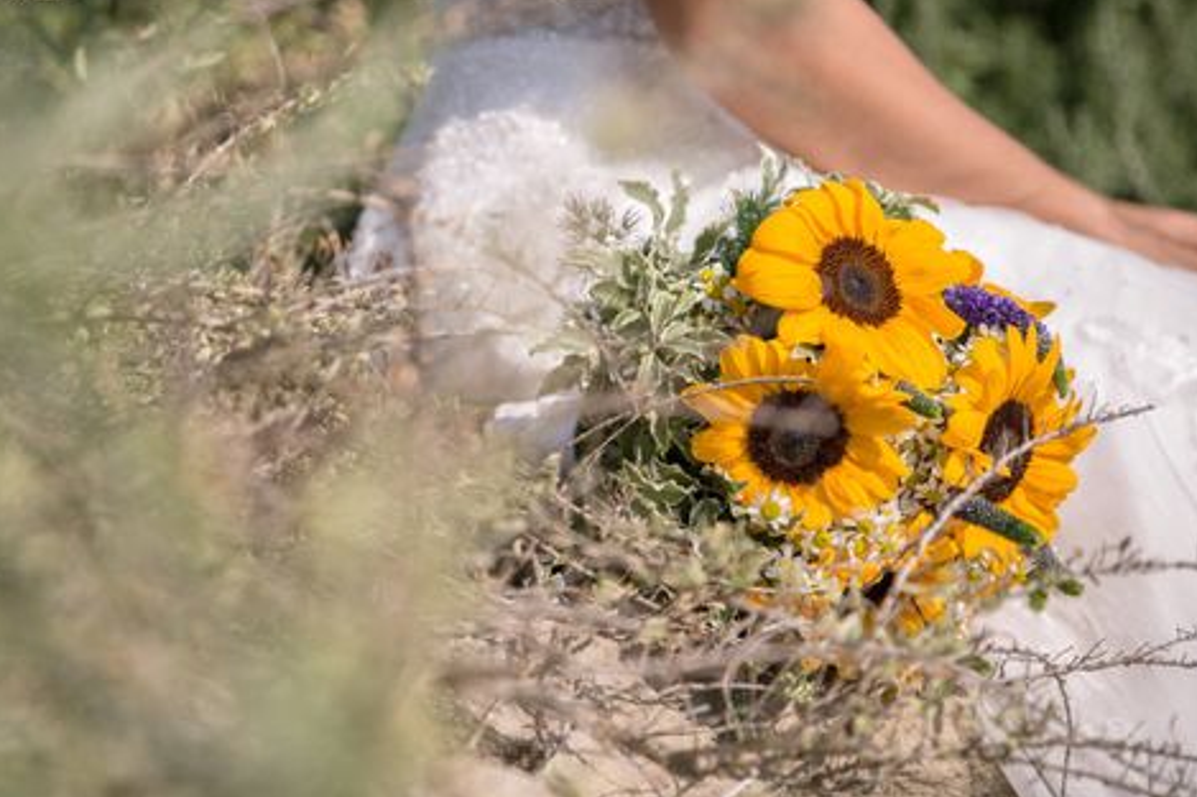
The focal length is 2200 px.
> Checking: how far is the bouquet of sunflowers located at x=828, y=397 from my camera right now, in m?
It's roughly 1.12 metres from the lens.
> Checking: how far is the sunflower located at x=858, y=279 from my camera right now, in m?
It's roughly 1.16 metres from the lens.
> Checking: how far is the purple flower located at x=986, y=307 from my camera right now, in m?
It's roughly 1.20 metres from the lens.
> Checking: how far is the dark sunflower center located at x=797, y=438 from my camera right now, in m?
It's roughly 1.14 metres from the lens.
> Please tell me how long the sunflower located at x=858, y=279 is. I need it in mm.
around 119 millimetres
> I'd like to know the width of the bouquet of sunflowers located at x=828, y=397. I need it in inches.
About 11 inches, judging by the image.
